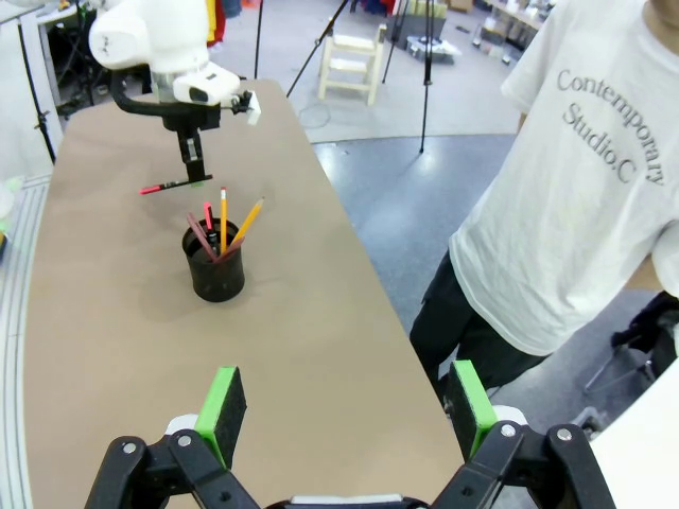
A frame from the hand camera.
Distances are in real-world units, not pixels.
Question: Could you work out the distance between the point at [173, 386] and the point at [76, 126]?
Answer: 75.5 cm

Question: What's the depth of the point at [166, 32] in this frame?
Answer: 39.5 cm

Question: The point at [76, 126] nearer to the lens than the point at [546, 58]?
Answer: No

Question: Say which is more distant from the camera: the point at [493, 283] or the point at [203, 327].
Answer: The point at [493, 283]

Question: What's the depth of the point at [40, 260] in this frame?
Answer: 54.3 cm

